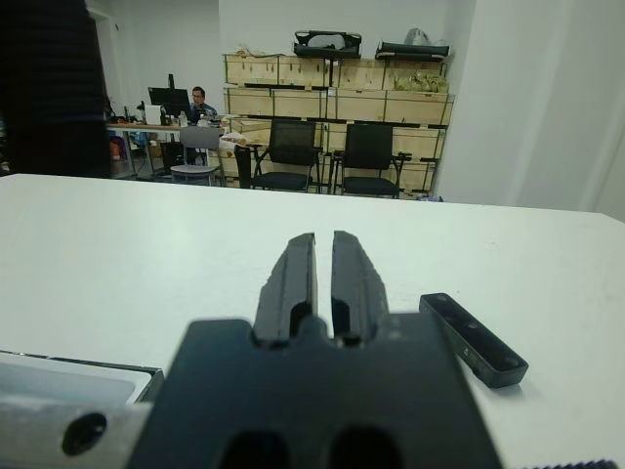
What's the camera's distance to pixel <323, 82>? In m, please. Digits only.

2.52

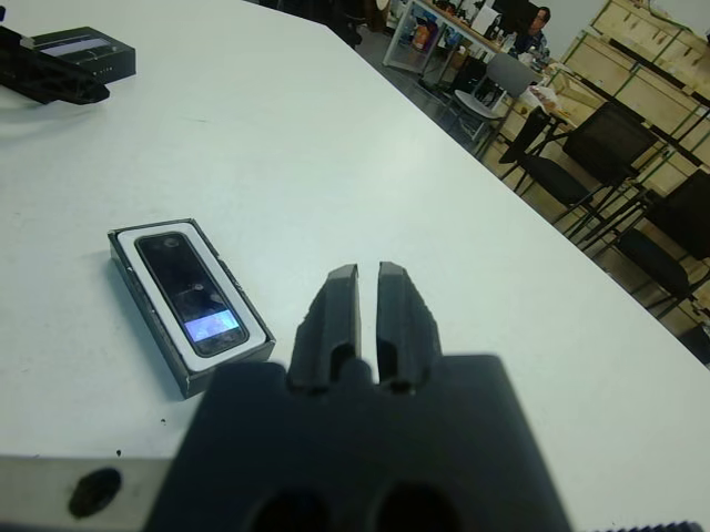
What's the camera's distance to pixel <40, 372>? In m, please. Digits only.

0.15

